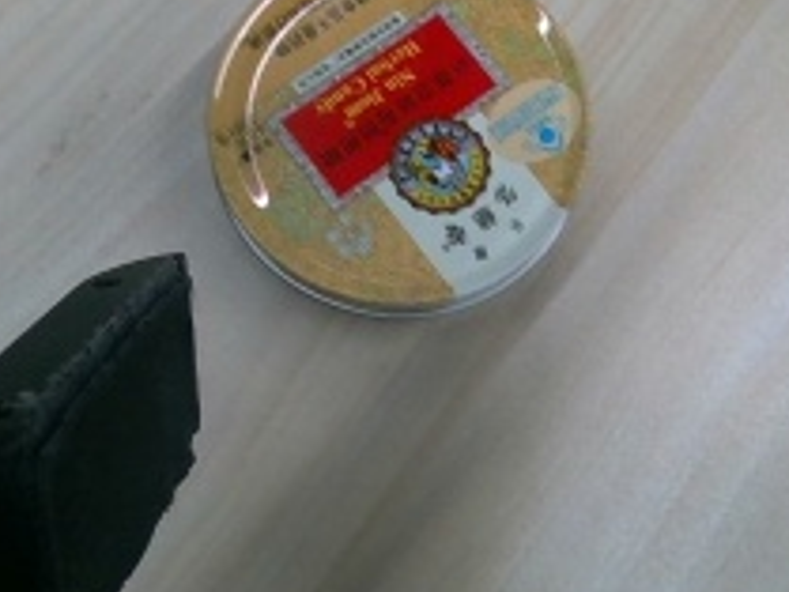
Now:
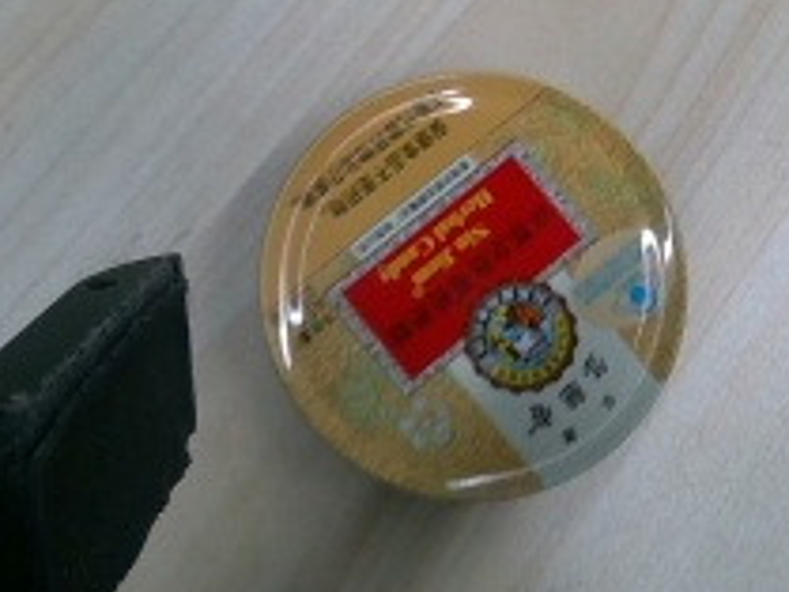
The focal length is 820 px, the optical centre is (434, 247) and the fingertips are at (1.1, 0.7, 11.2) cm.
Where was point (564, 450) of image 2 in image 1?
[475, 265]
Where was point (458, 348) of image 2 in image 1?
[383, 173]
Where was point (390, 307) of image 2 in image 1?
[324, 134]
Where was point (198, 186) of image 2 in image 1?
[163, 53]
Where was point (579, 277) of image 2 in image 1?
[494, 117]
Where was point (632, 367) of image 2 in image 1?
[539, 197]
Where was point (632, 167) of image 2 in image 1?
[544, 28]
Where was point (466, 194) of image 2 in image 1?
[396, 44]
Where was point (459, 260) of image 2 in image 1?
[387, 98]
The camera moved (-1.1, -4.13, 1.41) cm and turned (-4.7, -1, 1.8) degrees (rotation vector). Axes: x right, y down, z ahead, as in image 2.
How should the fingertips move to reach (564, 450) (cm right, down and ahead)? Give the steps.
Match in image 1: (475, 265)
Lens distortion: small
With the camera's turn undone = (475, 265) rotated by (4.7, 1, -1.8) degrees = (489, 196)
Disparity in y = 196 - 450 = -254 px
Pixels from centre = 196 - 247 = -51 px
Depth = (focal length · move down - pixels from centre · move ahead) / disparity = (820 · (-4.13) - (-51) · 1.41) / (-254) = (-3386.6 - (-71.91)) / (-254) = -3314.69 / (-254) = 13.0 cm
Right of the camera = (x - centre x) · depth / focal length = (564 - 434) · 13.0 / 820 = 2.1 cm
Down from the camera = (y - centre y) · depth / focal length = (450 - 247) · 13.0 / 820 = 3.2 cm
From the fingertips = (right, down, depth) - fingertips = (2.1, 3.2, 13.0) - (1.1, 0.7, 11.2) = (1.0, 2.5, 1.8) cm
Is that point where the fingertips would close? no
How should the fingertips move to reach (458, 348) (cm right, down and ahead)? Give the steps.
Match in image 1: (383, 173)
Lens distortion: small
With the camera's turn undone = (383, 173) rotated by (4.7, 1, -1.8) degrees = (394, 106)
Disparity in y = 106 - 348 = -242 px
Pixels from centre = 106 - 247 = -141 px
Depth = (focal length · move down - pixels from centre · move ahead) / disparity = (820 · (-4.13) - (-141) · 1.41) / (-242) = (-3386.6 - (-198.81)) / (-242) = -3187.79 / (-242) = 13.2 cm
Right of the camera = (x - centre x) · depth / focal length = (458 - 434) · 13.2 / 820 = 0.4 cm
Down from the camera = (y - centre y) · depth / focal length = (348 - 247) · 13.2 / 820 = 1.6 cm
From the fingertips = (right, down, depth) - fingertips = (0.4, 1.6, 13.2) - (1.1, 0.7, 11.2) = (-0.7, 0.9, 2.0) cm
Is that point where the fingertips would close? no
